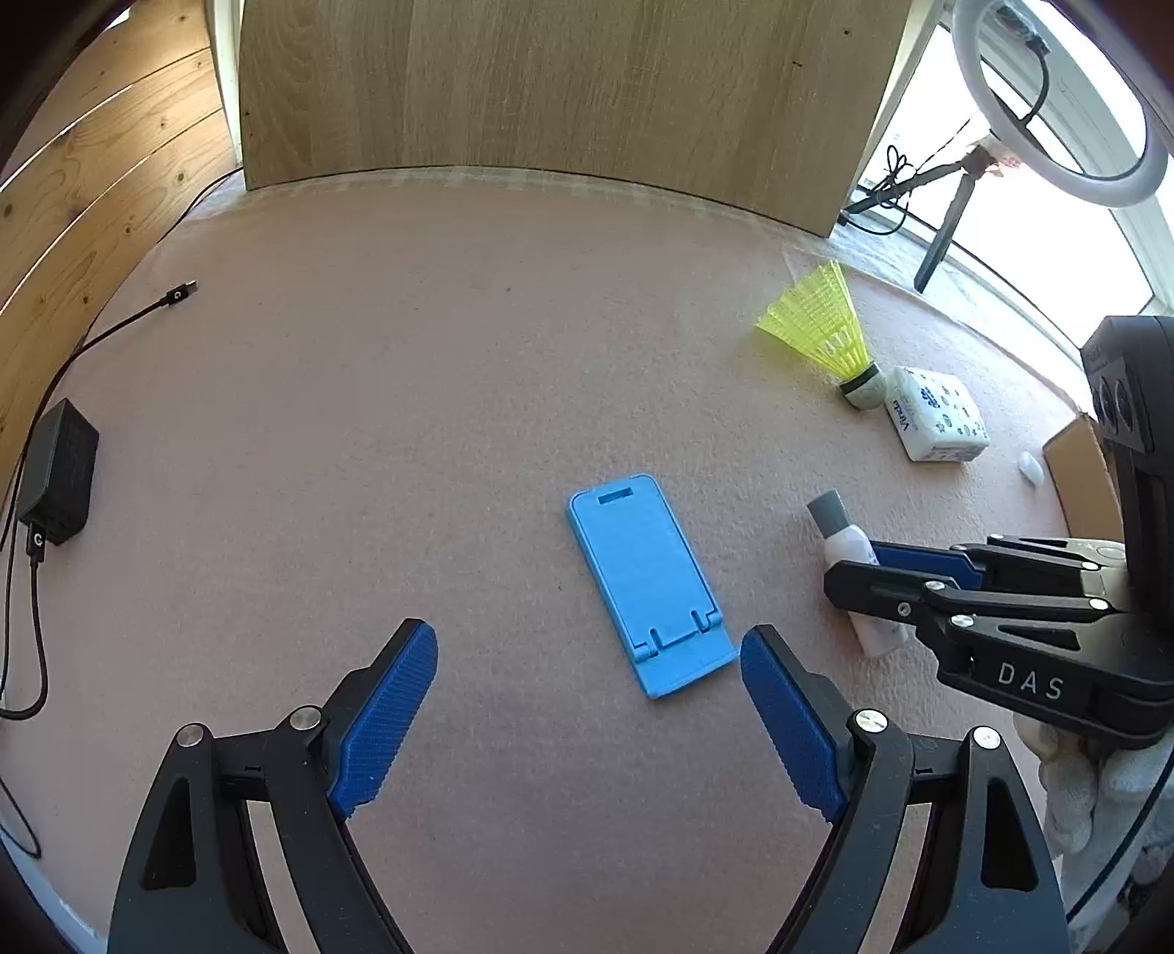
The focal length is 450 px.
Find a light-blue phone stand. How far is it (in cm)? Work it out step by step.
Position in the image: (650, 584)
Endpoints: (608, 482), (695, 681)
Size in the image = √((695 - 608)² + (681 - 482)²) = 217 px
Physical size ≈ 7.8 cm
Distance from the camera = focal length · physical size / size in the image = 450 · 7.8 / 217 = 16.2 cm
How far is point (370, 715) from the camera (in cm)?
7.3
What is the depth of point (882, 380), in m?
0.201
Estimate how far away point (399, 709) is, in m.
0.086
